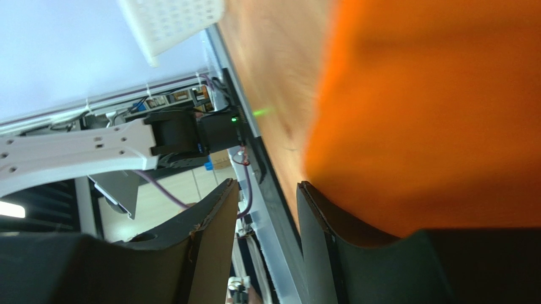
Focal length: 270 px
- Lateral shift needed to align the end effector with the orange cloth at 423,158 (mm)? Just the number. Count left as positive.
= -60
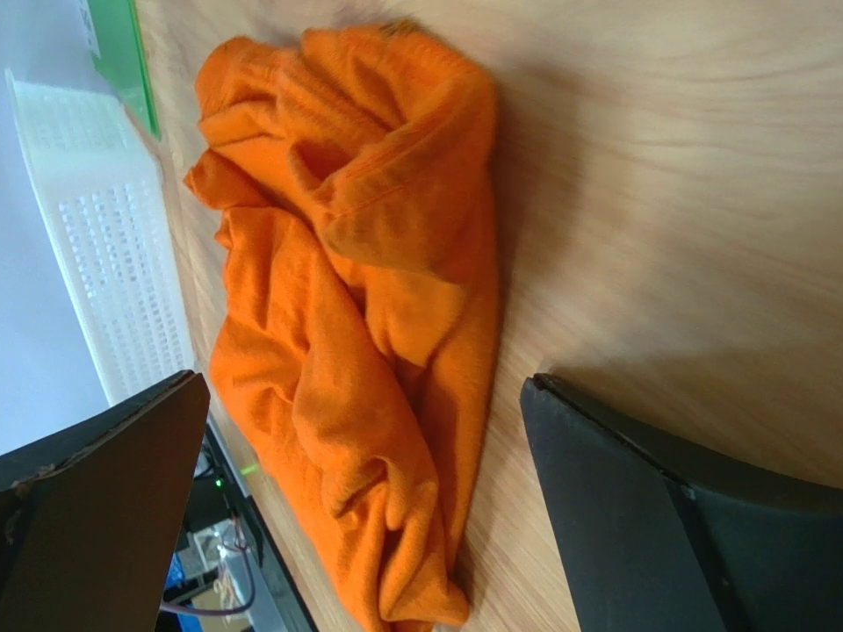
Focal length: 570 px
- Lateral shift needed to align the end effector with the orange cloth at 348,124 (mm)? Just the number. Use signs: + is left.
= 5
